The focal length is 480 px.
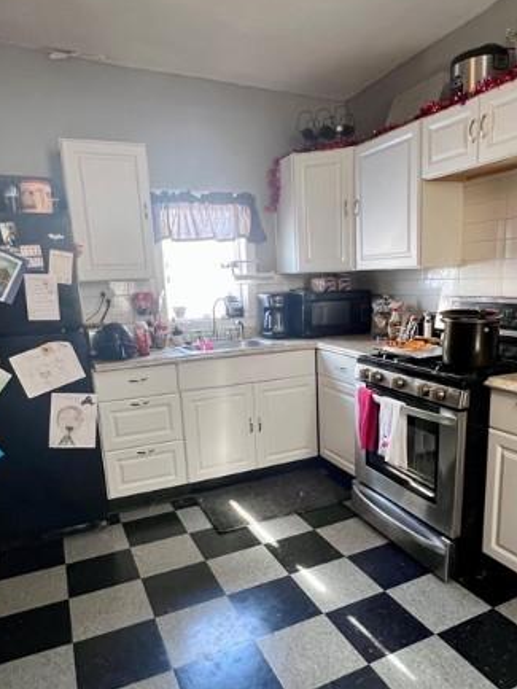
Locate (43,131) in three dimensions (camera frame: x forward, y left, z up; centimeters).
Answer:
(312, 128, 126)

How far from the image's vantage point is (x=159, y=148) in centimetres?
340

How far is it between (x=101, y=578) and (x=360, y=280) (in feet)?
8.96

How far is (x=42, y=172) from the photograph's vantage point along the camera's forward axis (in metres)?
3.13

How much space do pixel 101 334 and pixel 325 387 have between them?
1427 millimetres

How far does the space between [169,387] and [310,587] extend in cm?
139

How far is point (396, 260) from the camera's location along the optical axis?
2925 mm

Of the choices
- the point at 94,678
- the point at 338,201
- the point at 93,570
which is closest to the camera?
the point at 94,678

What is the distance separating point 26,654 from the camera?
5.78 feet

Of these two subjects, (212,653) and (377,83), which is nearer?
(212,653)

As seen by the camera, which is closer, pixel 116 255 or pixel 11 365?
pixel 11 365

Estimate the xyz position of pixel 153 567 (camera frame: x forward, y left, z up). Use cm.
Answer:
(228, 50, -109)

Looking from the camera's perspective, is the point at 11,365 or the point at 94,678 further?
the point at 11,365

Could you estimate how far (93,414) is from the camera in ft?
8.61

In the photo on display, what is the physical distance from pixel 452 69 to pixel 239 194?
1604 mm

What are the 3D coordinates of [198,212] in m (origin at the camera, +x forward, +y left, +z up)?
(3.47, 0.40, 0.89)

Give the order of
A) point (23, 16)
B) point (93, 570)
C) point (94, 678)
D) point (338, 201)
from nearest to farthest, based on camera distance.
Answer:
point (94, 678) < point (93, 570) < point (23, 16) < point (338, 201)

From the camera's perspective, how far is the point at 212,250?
362cm

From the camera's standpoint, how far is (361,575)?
6.87ft

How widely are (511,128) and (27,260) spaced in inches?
91.8

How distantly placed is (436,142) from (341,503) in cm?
208

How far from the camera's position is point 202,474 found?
2.98 m

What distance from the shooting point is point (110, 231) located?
118 inches
